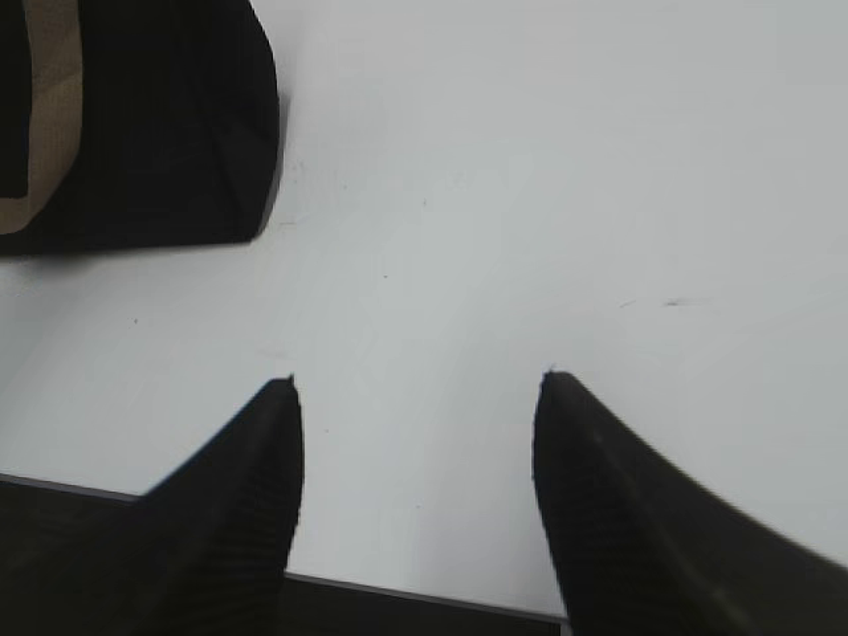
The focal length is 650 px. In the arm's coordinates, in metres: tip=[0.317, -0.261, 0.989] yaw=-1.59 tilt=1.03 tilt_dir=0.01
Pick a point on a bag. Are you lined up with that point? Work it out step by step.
Bag: at (175, 166)
Where the gripper would land if lowered straight down: (433, 615)
Error right in the image ≈ -0.141 m
Error up in the image ≈ 0.226 m
Image right, in the arm's axes = (cos(yaw), sin(yaw)) = (cos(-1.59), sin(-1.59)) = (-0.019, -1.000)
Image up, in the arm's axes = (-sin(yaw), cos(yaw)) = (1.000, -0.019)
Move = error right · image right + error up · image up = -0.141 · (-0.019, -1.000) + 0.226 · (1.000, -0.019) = (0.229, 0.137) m
New position = tip + move = (0.317, -0.261) + (0.229, 0.137) = (0.546, -0.124) m
Length of the move = √(0.229² + 0.137²) = 0.267 m
Lined up (within 0.02 m)? 0.267 ≥ 0.02, so no
